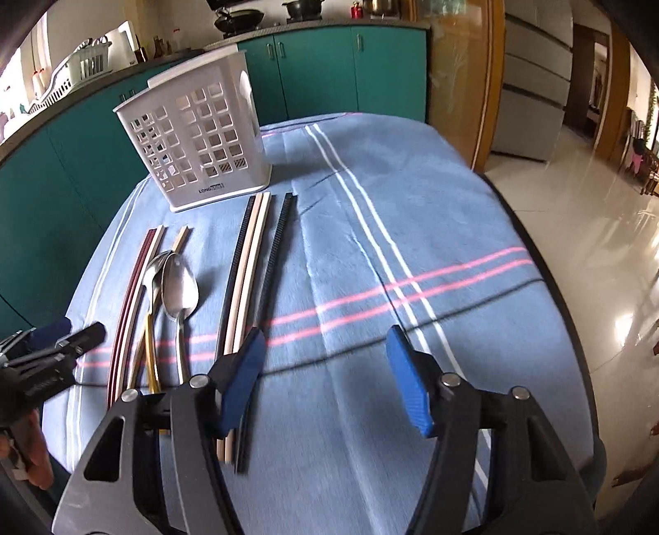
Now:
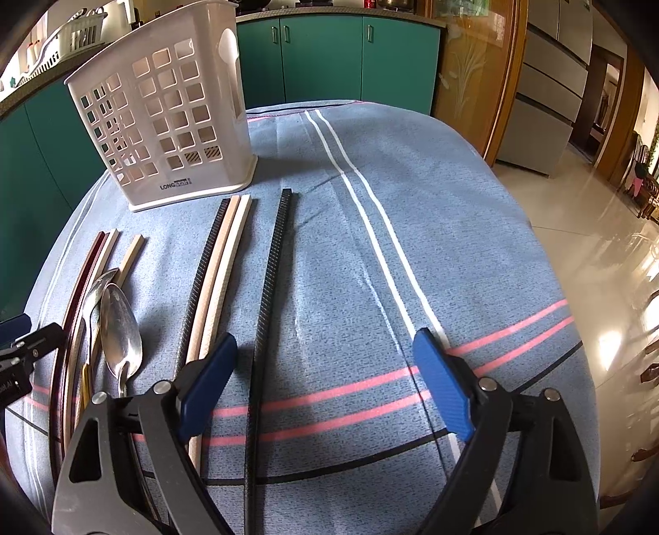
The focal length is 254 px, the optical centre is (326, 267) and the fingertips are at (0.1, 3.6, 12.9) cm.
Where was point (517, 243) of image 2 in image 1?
[475, 208]
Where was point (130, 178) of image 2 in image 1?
[173, 185]
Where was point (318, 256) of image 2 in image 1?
[321, 226]
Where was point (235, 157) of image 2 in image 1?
[256, 166]
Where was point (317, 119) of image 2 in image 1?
[315, 132]
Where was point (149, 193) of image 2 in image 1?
[189, 196]
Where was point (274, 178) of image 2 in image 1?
[286, 179]
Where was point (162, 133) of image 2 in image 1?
[201, 150]
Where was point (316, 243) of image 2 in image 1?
[319, 218]
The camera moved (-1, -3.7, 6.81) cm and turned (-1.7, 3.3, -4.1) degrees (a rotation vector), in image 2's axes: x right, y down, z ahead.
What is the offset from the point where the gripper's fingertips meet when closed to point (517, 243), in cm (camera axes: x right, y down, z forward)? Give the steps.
Match in image 1: (475, 208)
Lens distortion: too large to triangulate
Depth by eye ≈ 15.7 cm
Right of the camera ≈ 15.1 cm
Down from the camera ≈ -1.9 cm
From the fingertips = (right, down, depth) - fingertips = (15.1, -1.9, 15.7) - (0.1, 3.6, 12.9) = (15.0, -5.5, 2.8) cm
If I closed now, would that point be between the fingertips? no
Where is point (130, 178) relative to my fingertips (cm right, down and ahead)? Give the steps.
Match in image 1: (173, 185)
Lens distortion: too large to triangulate
Depth by eye ≈ 16.4 cm
Right of the camera ≈ -17.3 cm
Down from the camera ≈ -7.8 cm
From the fingertips = (right, down, depth) - fingertips = (-17.3, -7.8, 16.4) - (0.1, 3.6, 12.9) = (-17.4, -11.4, 3.5) cm
If I closed now, would that point be between the fingertips? no
